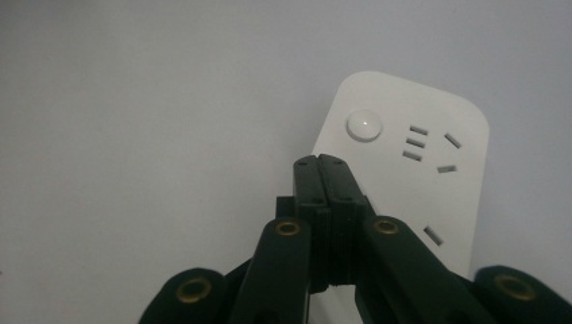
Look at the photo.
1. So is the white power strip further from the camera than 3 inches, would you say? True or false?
true
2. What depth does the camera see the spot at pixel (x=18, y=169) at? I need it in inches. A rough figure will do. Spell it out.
six inches
